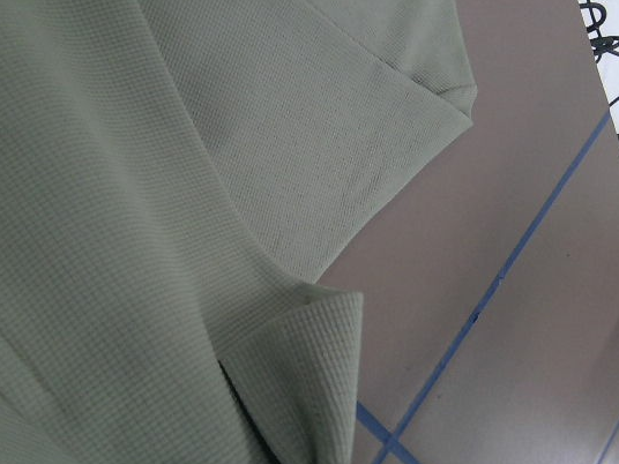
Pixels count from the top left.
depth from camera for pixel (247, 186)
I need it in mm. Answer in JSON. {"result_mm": 303}
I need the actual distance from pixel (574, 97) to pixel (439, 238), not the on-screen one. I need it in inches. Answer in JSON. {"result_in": 8.6}
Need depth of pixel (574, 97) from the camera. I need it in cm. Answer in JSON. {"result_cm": 51.2}
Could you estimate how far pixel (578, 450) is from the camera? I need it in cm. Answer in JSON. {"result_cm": 66.1}
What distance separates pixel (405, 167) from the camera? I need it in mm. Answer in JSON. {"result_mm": 384}
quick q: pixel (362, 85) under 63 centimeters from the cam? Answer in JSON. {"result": true}
